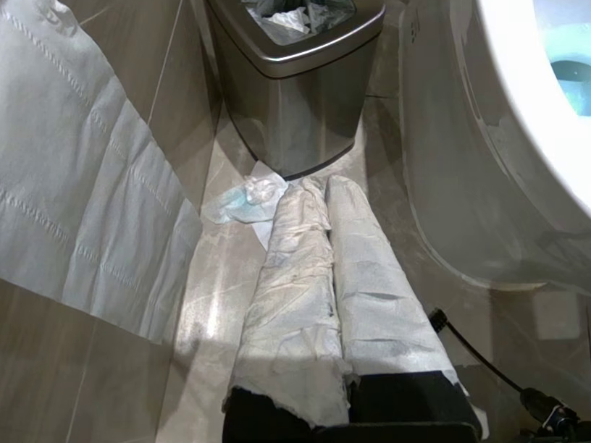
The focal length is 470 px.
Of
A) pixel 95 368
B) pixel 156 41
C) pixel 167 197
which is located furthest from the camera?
pixel 156 41

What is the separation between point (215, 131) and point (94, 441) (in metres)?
0.53

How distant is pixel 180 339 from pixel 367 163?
413 mm

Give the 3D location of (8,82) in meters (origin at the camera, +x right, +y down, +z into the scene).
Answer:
(-0.093, -0.045, 0.148)

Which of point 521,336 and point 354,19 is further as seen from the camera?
point 521,336

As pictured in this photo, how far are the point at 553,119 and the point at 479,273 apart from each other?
37.4cm

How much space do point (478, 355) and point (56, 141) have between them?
652 mm

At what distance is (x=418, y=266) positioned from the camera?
729mm

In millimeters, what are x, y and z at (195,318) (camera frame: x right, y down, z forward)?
(-147, 143, 689)

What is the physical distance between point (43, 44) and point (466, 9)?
0.37 metres

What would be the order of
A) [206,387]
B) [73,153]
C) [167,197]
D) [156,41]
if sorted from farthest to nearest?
[206,387], [156,41], [167,197], [73,153]

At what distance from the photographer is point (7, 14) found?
5.72 inches

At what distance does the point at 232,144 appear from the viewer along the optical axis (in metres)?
0.81

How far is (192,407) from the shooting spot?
2.084ft

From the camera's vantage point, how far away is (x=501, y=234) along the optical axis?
0.49m

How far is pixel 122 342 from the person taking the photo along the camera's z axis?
19.49 inches

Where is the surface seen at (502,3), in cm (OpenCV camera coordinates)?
(17.2, -18.1, 39.6)

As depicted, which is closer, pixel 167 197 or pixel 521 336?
pixel 167 197

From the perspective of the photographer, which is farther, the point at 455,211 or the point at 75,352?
the point at 455,211

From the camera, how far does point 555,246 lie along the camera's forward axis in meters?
0.38

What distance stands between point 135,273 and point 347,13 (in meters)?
0.46

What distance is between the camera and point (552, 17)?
530 mm

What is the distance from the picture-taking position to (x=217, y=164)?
2.623 feet
